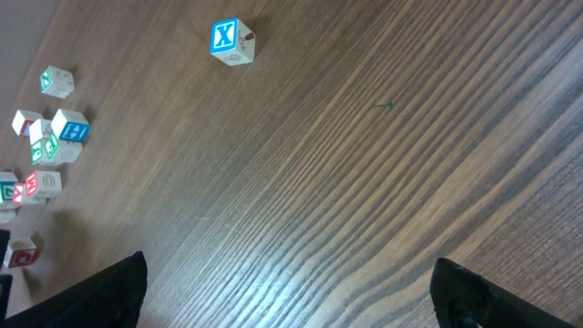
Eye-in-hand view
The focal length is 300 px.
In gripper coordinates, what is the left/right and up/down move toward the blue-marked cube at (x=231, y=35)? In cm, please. Shift 5.2 cm to the left and 6.6 cm up.
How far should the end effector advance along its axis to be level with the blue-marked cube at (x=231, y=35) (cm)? Close to 21.4 cm.
